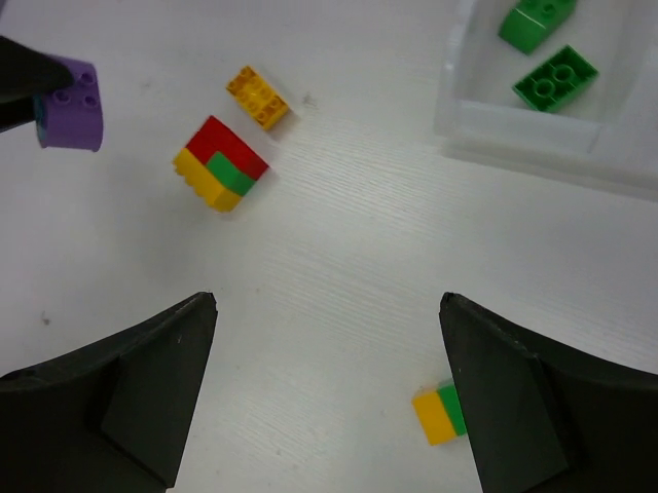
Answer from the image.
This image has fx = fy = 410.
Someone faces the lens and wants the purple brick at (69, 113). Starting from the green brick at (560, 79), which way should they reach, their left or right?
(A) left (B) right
B
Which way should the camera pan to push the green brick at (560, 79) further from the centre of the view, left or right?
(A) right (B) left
B
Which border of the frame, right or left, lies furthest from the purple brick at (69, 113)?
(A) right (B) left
A
